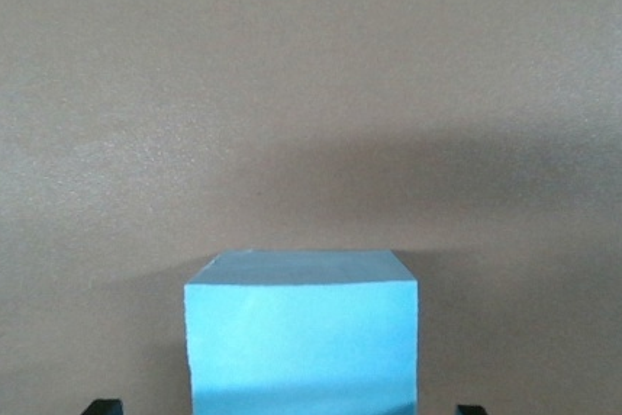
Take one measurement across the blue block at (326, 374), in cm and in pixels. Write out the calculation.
True span ≈ 5.9 cm
Edges: (190, 374), (416, 374)
Span in the image = 416 − 190 = 226 px
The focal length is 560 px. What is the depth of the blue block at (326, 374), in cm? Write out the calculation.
Depth = focal length × true span / span in the image = 560 × 5.9 / 226 = 14.6 cm
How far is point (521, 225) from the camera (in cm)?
20.7
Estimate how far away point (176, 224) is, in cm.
20.2
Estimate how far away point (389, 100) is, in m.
0.20
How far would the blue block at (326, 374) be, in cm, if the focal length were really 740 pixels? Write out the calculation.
Depth = focal length × true span / span in the image = 740 × 5.9 / 226 = 19.3 cm
